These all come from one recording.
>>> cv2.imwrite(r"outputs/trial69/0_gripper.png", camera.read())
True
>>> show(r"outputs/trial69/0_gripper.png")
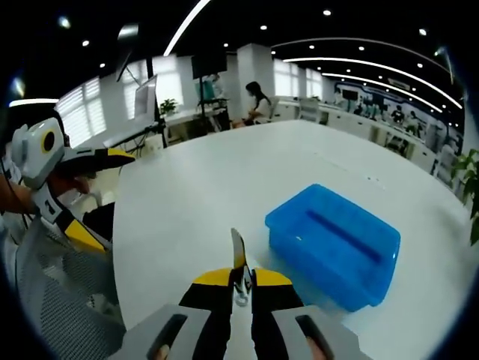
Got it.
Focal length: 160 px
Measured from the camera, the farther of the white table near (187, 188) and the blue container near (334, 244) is the white table.
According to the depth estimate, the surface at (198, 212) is 279 mm from the camera.
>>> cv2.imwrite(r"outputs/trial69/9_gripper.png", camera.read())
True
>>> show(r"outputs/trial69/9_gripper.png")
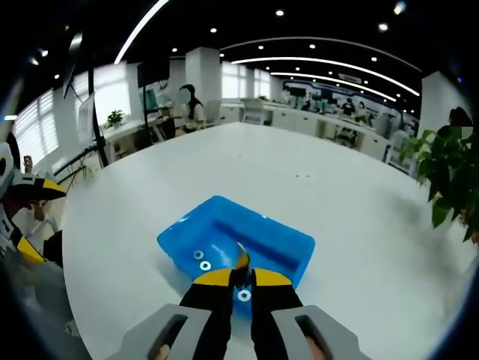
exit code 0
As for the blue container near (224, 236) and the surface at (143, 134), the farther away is the surface at (143, 134).
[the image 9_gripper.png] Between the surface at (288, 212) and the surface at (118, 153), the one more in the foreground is the surface at (288, 212).
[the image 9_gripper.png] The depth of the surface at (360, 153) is 662 mm.
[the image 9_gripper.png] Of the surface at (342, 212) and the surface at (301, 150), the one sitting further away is the surface at (301, 150).
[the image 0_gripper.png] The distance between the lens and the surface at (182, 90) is 3334 mm.
